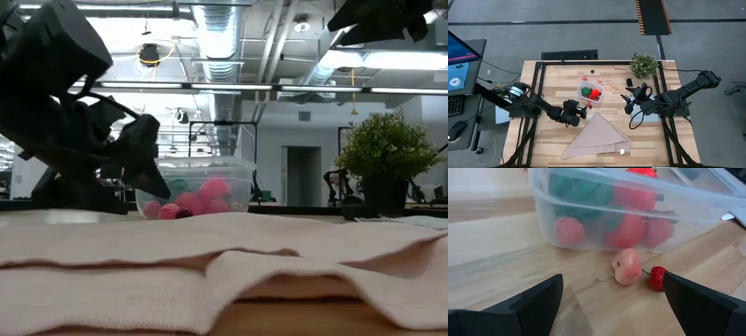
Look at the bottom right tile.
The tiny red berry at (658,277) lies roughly 5 centimeters from the fingertips.
